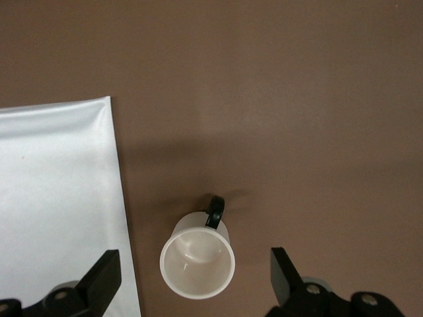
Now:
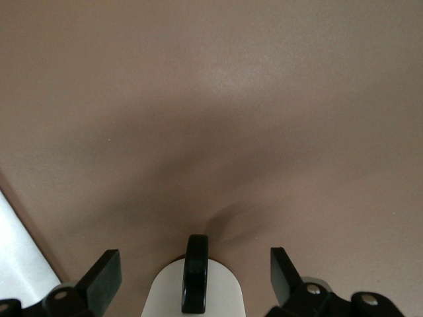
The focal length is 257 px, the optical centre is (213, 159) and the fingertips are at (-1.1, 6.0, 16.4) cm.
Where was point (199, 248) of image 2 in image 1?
[218, 207]
